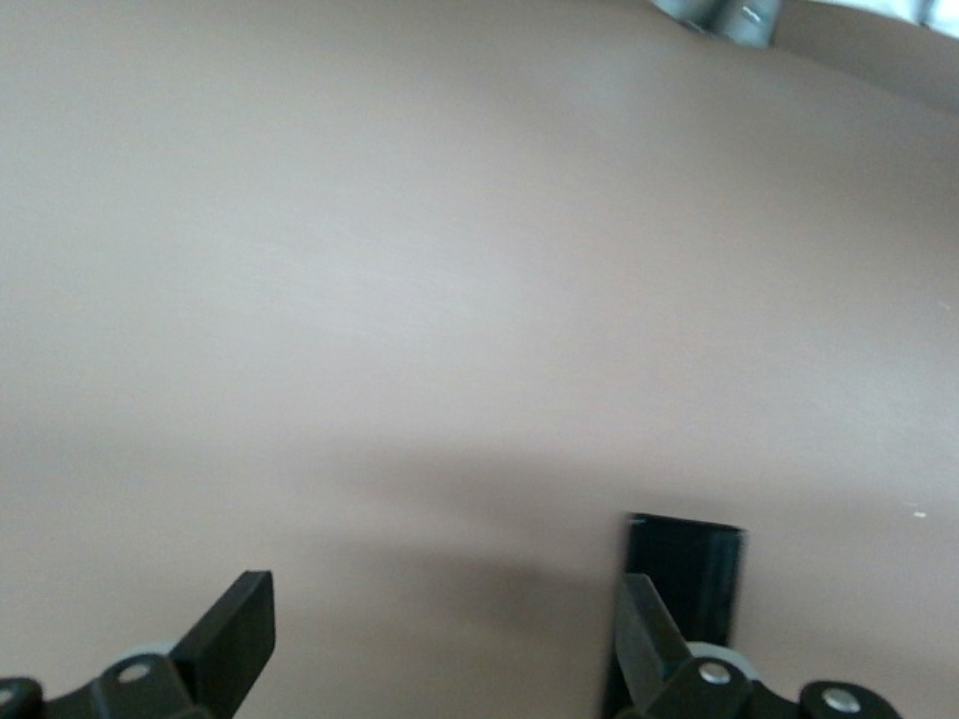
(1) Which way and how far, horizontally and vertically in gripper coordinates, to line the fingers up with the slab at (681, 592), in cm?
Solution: Right: 12.9 centimeters / down: 9.0 centimeters.
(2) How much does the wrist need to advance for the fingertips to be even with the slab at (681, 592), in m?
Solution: 0.178 meters.
